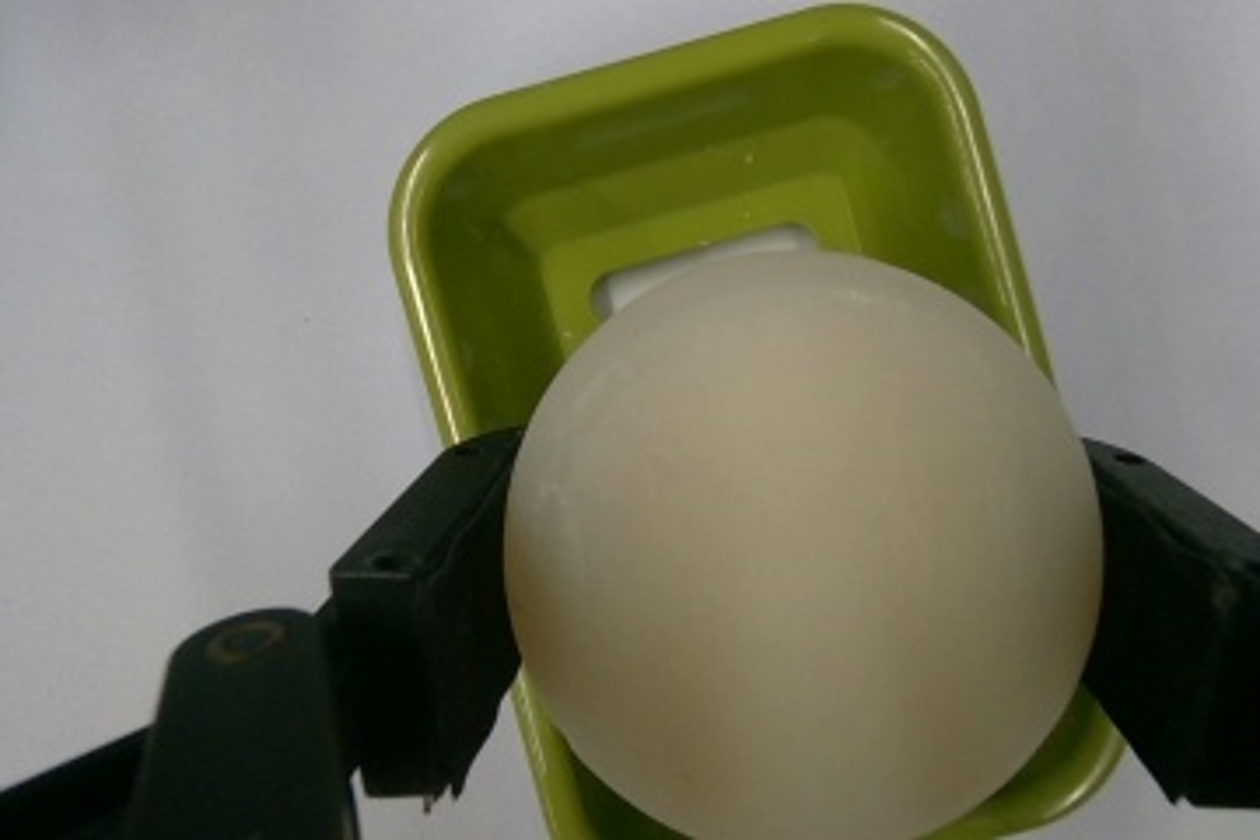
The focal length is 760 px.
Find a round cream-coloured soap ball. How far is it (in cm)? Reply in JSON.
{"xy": [806, 530], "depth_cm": 7.2}
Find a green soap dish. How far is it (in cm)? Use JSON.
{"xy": [796, 127], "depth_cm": 13.2}
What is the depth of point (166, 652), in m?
0.154
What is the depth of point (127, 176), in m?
0.155
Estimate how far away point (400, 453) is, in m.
0.153
